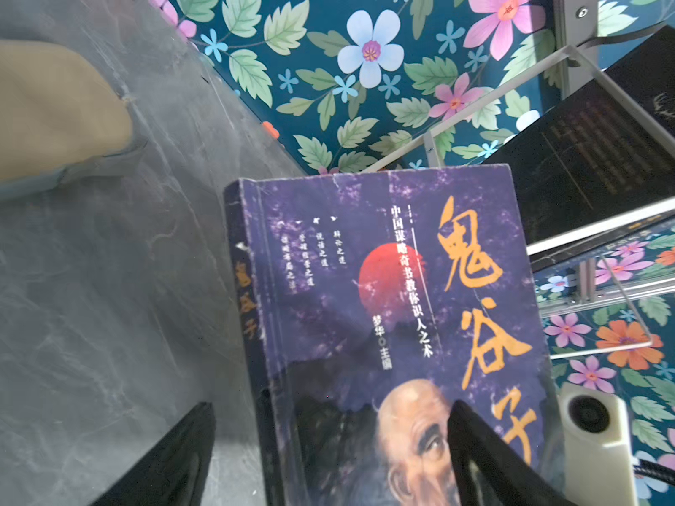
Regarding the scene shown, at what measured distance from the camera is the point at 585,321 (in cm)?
80.7

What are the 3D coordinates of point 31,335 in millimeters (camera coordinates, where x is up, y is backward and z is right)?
(-46, -163, -180)

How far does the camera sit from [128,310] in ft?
0.684

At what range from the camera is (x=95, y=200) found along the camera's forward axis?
0.213 metres

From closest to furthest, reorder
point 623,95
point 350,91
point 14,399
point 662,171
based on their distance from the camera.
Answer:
point 14,399 < point 662,171 < point 623,95 < point 350,91

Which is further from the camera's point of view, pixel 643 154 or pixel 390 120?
pixel 390 120

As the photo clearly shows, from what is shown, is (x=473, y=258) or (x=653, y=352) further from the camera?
(x=653, y=352)

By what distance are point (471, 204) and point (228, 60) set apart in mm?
397

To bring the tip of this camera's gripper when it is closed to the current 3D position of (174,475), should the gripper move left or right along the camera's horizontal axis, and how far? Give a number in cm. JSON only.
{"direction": "left", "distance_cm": 3.4}

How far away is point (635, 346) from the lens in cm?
70.8

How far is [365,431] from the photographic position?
10.6cm

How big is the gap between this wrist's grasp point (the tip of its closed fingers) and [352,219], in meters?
0.077

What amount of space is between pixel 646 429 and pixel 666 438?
0.031 meters

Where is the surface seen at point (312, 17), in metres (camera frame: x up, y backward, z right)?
(0.280, -0.362, -0.031)

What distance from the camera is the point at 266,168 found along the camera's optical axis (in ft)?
1.324

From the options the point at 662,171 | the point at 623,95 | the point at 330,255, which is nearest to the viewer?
the point at 330,255

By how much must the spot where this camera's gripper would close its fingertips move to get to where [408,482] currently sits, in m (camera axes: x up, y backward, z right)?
(-0.035, -0.020, 0.031)

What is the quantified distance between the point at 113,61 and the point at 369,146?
0.353 m

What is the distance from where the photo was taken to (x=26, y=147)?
15.7cm

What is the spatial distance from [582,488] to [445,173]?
0.220 meters

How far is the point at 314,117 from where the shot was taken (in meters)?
0.458

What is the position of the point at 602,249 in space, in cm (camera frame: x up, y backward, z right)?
(0.2, -23.2, 21.6)

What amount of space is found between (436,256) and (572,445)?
172mm

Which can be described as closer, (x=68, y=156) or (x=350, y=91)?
(x=68, y=156)

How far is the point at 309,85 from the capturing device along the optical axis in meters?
0.422

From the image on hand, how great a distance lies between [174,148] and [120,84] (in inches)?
2.53

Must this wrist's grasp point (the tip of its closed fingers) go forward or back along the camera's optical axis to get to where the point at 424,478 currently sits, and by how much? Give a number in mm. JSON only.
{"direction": "forward", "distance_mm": 22}
